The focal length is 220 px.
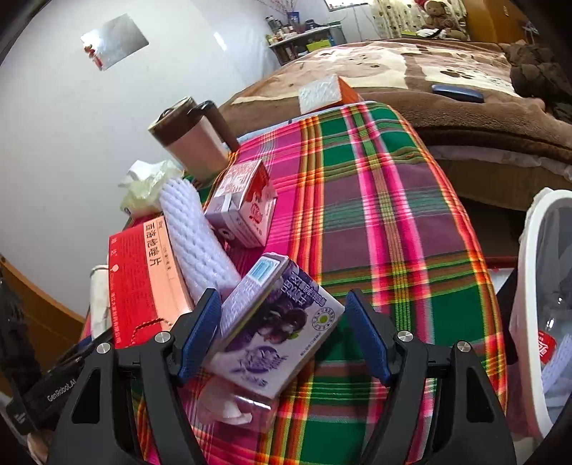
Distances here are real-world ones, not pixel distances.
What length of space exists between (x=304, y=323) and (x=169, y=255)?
10.6 cm

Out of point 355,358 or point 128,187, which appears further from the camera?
point 128,187

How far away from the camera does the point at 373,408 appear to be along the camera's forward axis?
9.0cm

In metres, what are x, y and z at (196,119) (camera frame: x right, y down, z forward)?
(-0.122, -0.173, 0.271)

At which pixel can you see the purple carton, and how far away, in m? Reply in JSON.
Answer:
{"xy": [275, 322], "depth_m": 0.102}

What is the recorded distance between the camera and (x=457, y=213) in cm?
13.4

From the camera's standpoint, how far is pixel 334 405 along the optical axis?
10.1 cm

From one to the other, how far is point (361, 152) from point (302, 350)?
0.207 metres

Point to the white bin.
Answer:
[536, 286]

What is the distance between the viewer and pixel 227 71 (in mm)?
1397

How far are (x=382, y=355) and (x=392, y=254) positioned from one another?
0.299 ft

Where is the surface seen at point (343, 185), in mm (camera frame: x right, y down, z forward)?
(61, -50, 203)

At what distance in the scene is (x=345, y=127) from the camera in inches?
10.41

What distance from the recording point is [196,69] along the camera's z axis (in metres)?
1.177

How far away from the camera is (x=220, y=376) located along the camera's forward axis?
9.6 cm

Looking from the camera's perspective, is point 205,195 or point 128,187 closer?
point 205,195

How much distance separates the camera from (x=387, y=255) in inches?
5.59

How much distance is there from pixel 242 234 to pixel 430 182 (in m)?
0.175
